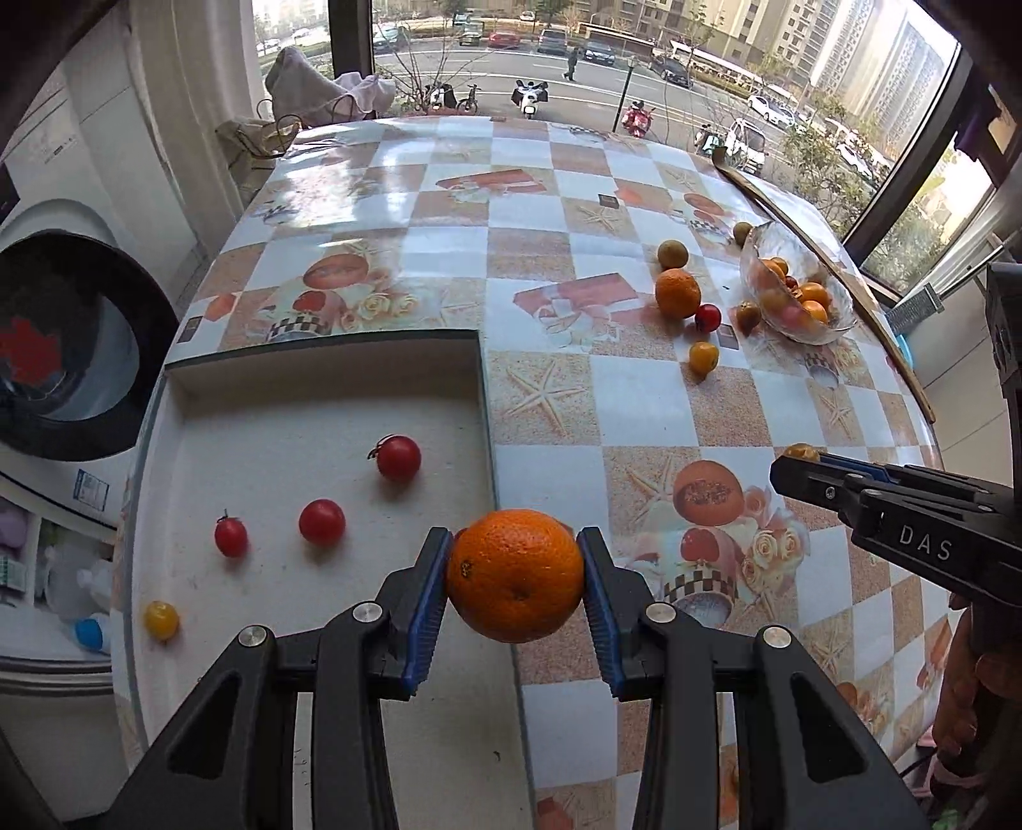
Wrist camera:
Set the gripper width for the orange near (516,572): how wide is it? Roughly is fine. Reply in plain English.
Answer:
The orange near (516,572) is roughly 37 mm across.
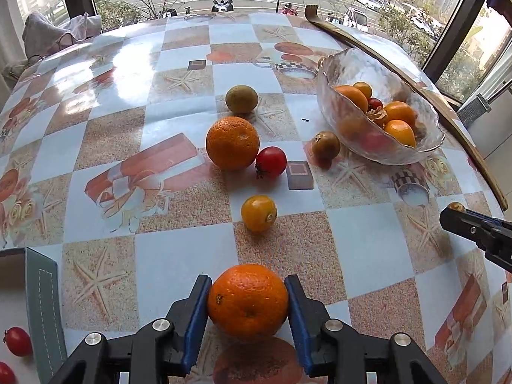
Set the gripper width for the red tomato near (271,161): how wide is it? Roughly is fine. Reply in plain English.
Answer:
The red tomato near (271,161) is roughly 21 mm across.
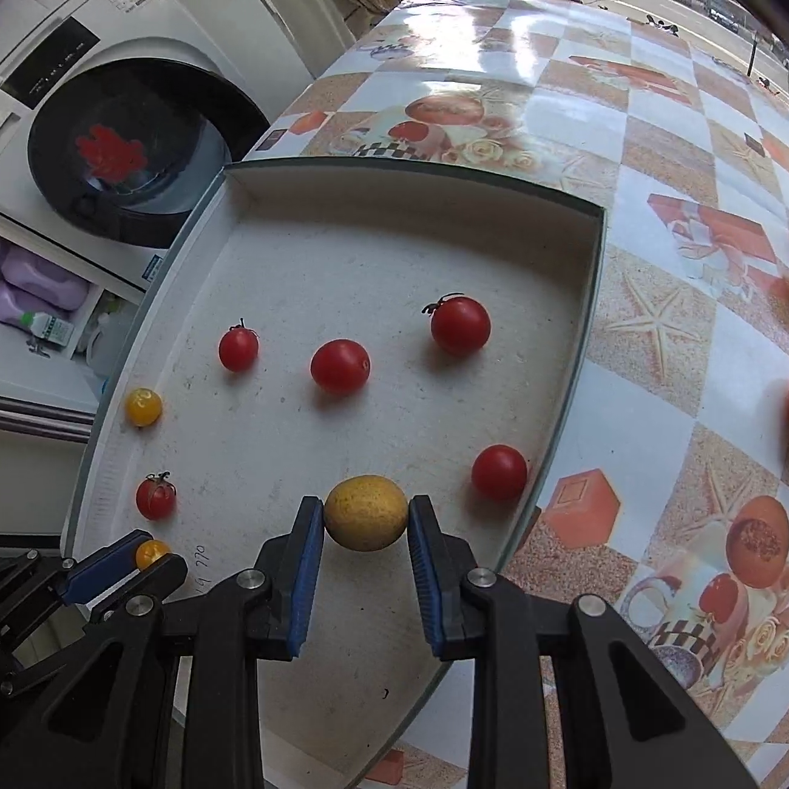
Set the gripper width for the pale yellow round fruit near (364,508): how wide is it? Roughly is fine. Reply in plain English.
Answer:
The pale yellow round fruit near (364,508) is roughly 26 mm across.
